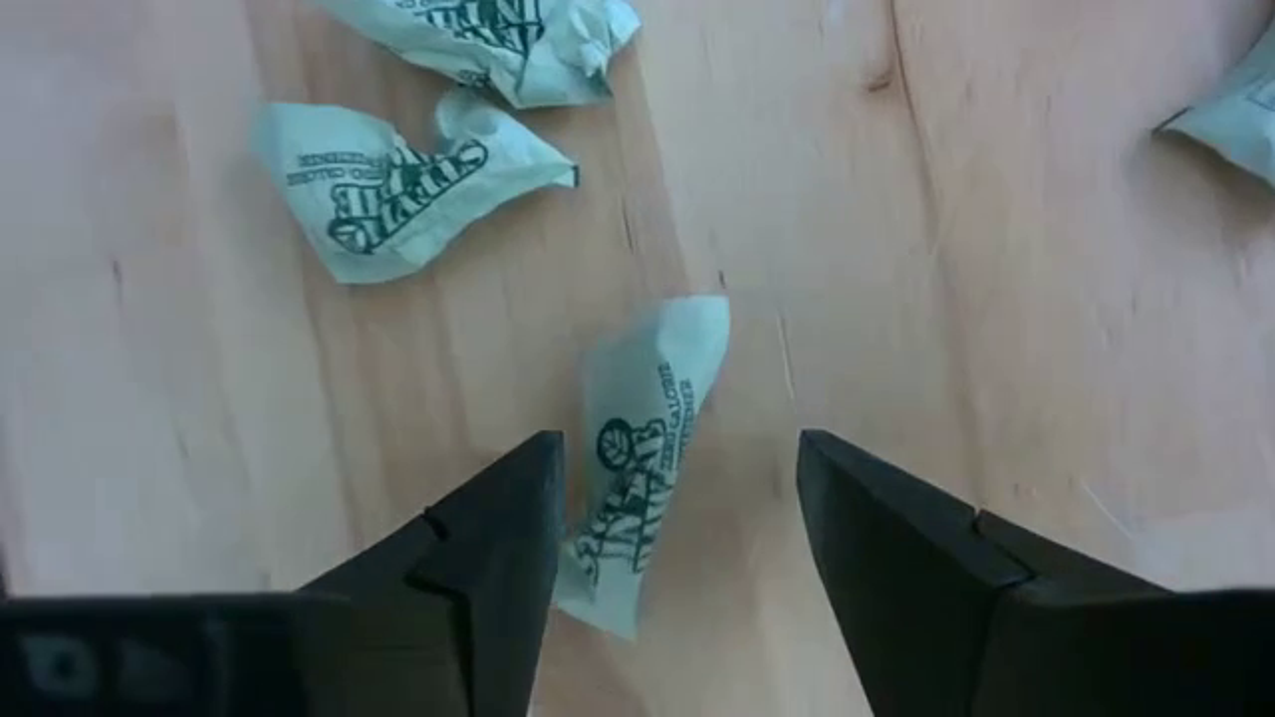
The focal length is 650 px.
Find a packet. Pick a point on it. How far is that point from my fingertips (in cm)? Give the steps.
Where the fingertips would meet: pixel (696, 465), depth ≈ 10.9 cm
Packet: pixel (652, 367), depth ≈ 10.4 cm
Forward = object depth - fingertip depth = 10.4 - 10.9 = -0.5 cm
Right of the fingertips ≈ -0.7 cm
Down from the fingertips ≈ -1.7 cm
Total distance = √(forward² + right² + down²) = √((-0.5)² + (-0.7)² + (-1.7)²) = 1.9 cm
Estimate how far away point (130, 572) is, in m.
0.12
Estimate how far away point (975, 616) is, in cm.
6.3
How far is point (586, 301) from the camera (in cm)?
11.5
